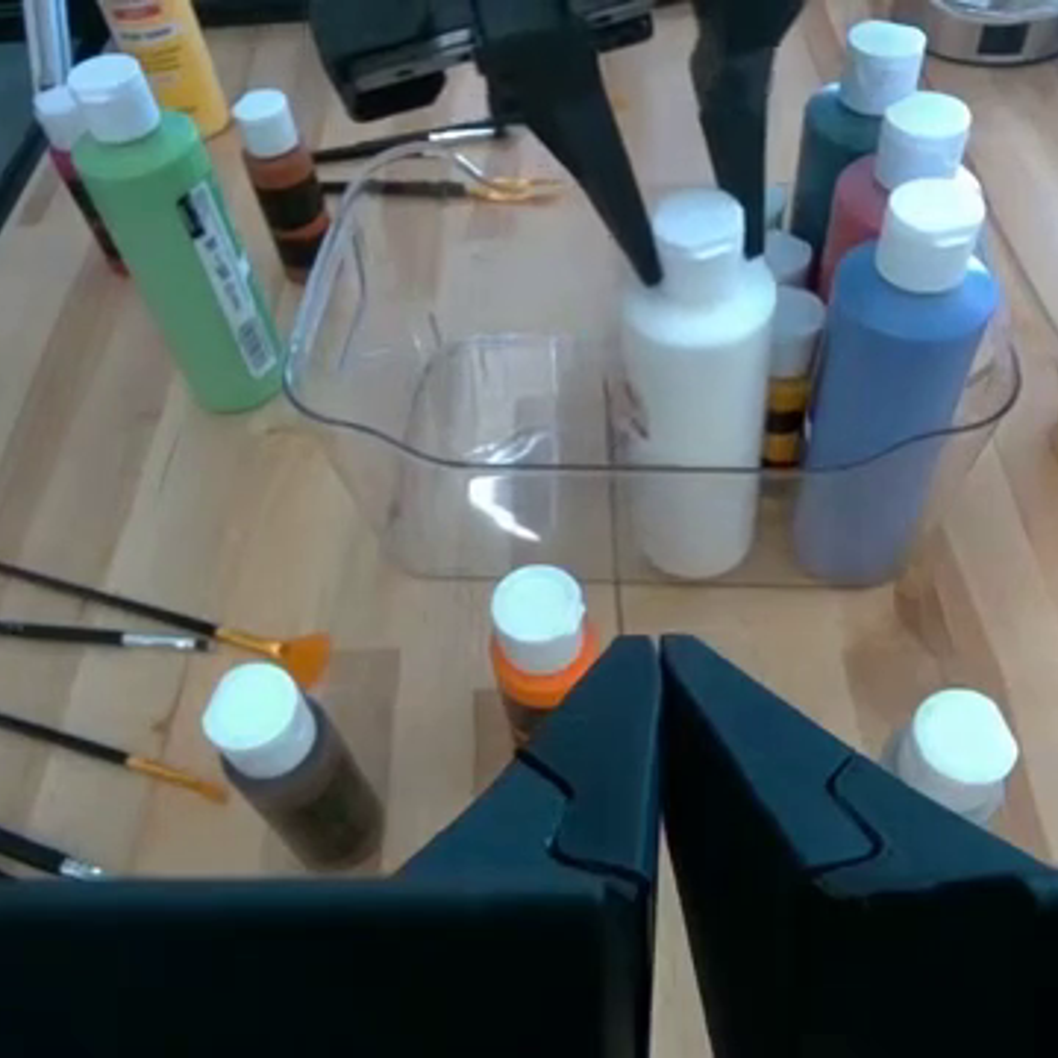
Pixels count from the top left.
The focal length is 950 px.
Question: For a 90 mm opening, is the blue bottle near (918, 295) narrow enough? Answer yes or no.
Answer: yes

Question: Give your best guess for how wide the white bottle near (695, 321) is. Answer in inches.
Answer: roughly 1.8 in

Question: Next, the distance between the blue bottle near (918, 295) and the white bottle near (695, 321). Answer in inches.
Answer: Straight line: 2.6 in.

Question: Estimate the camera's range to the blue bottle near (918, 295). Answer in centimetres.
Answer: About 28.0 cm.

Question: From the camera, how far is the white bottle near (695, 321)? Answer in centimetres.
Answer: Roughly 28.9 cm.

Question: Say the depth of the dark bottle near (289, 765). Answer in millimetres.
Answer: 267 mm or so.

